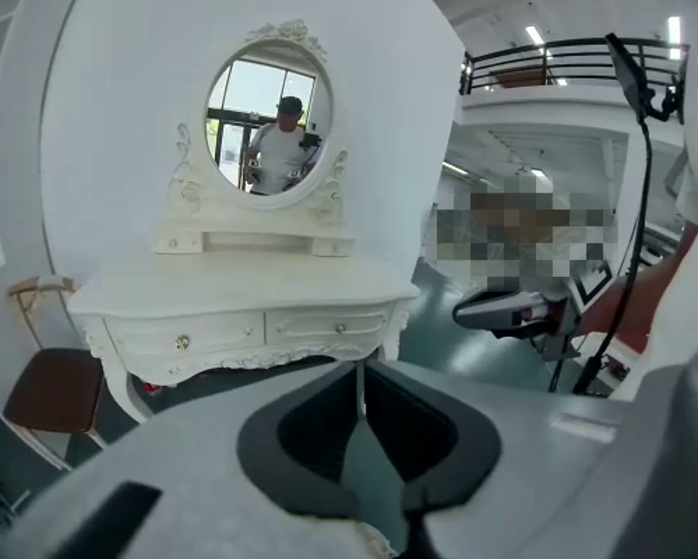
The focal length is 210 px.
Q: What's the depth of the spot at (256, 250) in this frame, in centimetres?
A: Maybe 74.4 centimetres.
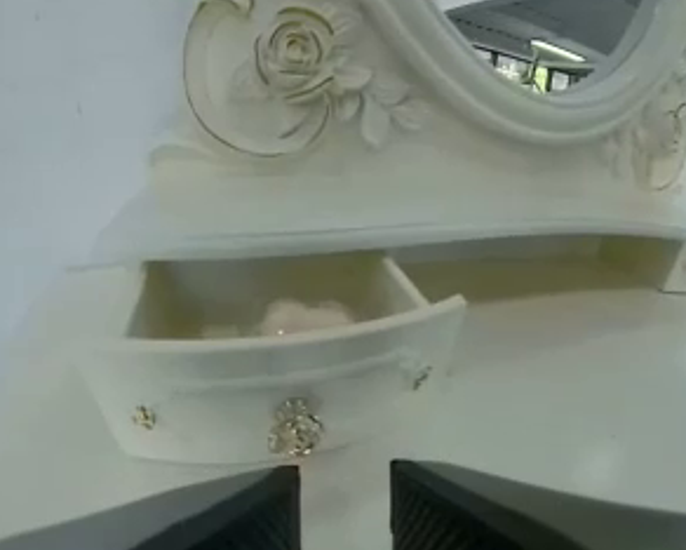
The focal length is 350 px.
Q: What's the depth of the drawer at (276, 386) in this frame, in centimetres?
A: Maybe 14.8 centimetres.
